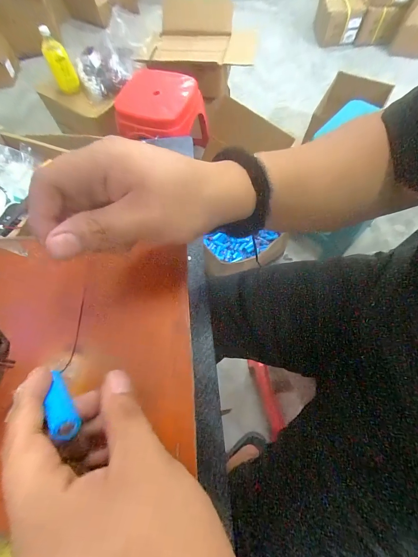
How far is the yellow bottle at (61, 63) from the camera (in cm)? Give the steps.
Edges: (41, 25), (74, 93)
Physical size ≈ 28.7 cm
Size in pixels = √((74 - 41)² + (93 - 25)²) = 76 px
Focal length ≈ 260 px
Depth = focal length × physical size / size in pixels = 260 × 28.7 / 76 = 98.2 cm
